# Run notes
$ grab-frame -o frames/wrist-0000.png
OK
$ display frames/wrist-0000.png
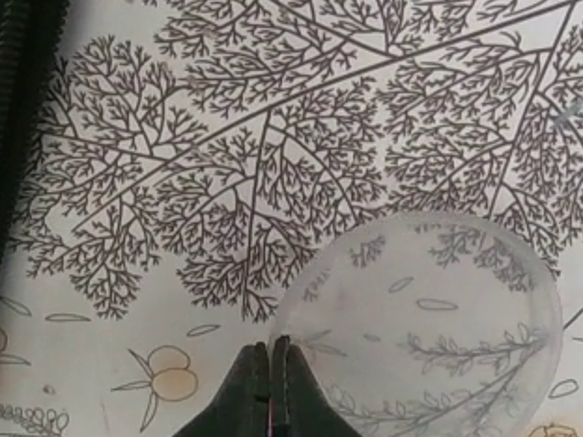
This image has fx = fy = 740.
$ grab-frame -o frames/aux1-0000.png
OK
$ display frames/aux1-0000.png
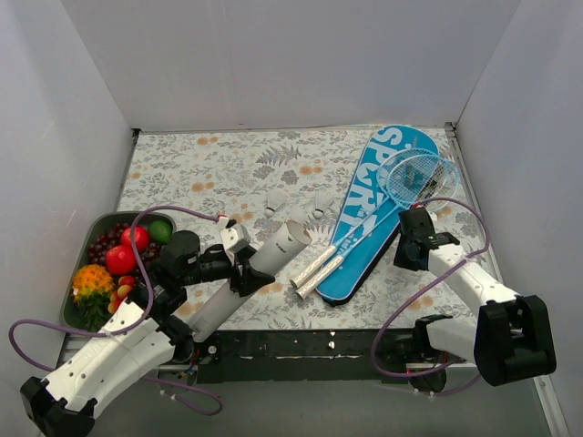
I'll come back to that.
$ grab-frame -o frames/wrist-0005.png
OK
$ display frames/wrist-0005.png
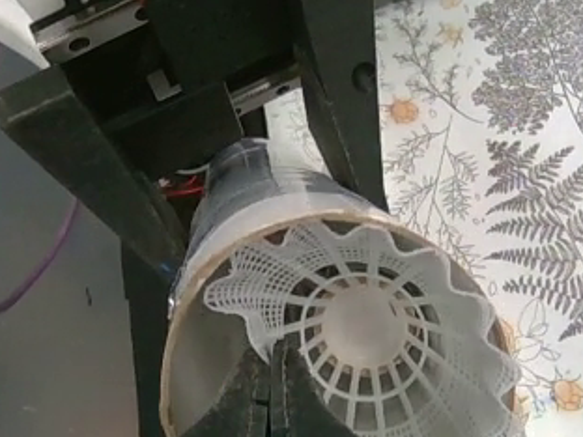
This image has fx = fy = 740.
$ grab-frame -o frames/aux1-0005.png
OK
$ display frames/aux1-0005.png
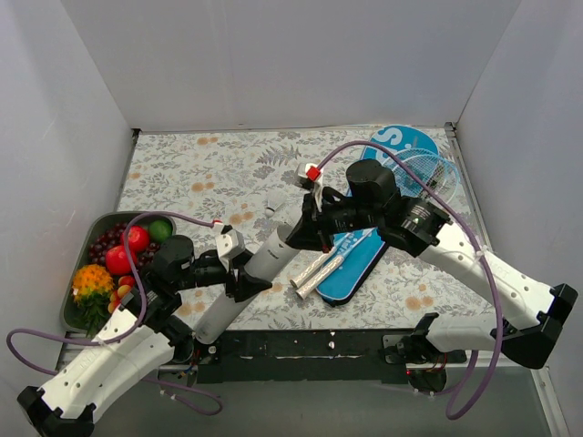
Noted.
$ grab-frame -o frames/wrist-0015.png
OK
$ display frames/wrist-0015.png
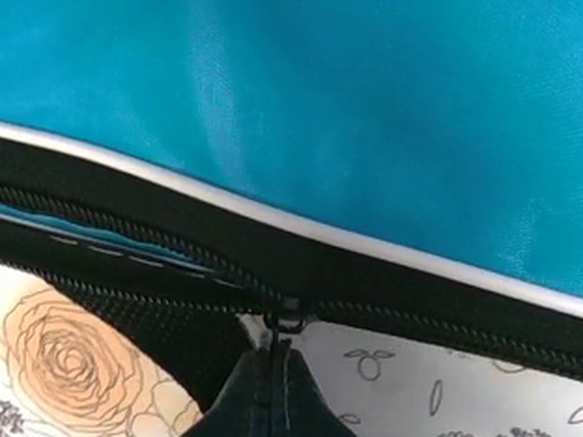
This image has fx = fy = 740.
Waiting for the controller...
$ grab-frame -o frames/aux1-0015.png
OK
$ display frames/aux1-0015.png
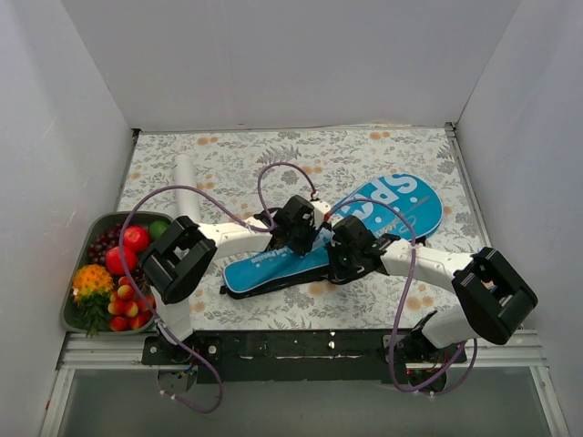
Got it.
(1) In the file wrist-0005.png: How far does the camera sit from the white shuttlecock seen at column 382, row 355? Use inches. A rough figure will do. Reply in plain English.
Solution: About 7 inches from the camera.
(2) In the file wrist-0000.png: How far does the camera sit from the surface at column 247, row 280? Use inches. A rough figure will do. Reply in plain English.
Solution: Around 6 inches.
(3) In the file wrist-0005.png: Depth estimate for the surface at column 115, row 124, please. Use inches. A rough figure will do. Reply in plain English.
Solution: Close to 9 inches.
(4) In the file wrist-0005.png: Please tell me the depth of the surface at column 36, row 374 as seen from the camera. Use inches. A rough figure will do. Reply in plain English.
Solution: About 21 inches from the camera.
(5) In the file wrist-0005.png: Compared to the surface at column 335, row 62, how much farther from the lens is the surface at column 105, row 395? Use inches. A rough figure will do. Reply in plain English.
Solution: Around 12 inches, I think.
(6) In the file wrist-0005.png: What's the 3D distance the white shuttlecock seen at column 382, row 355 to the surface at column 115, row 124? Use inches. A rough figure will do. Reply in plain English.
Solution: My estimate is 5 inches.
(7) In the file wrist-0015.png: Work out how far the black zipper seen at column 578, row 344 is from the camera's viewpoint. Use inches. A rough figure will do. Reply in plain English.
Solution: I'd say 5 inches.
